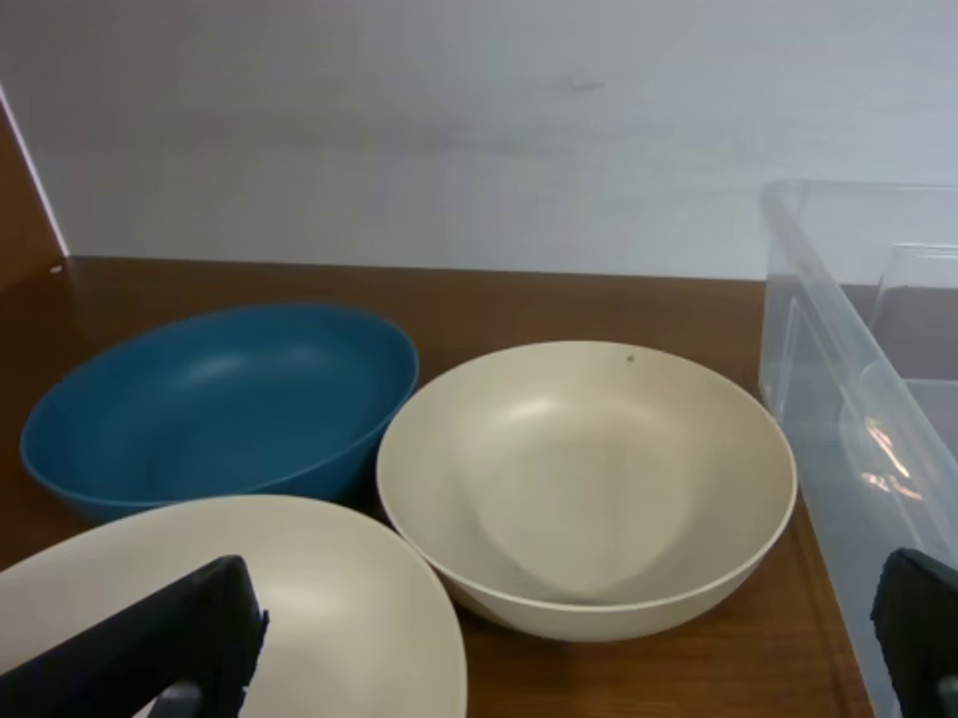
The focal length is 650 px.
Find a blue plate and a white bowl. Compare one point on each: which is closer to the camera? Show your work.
Blue plate: pixel (242, 401), depth: about 42.6 cm
White bowl: pixel (587, 465), depth: about 37.5 cm
Comparison: 37.5 < 42.6
Answer: white bowl
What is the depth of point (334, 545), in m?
0.27
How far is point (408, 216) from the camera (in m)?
0.61
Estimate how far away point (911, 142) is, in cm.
54.8
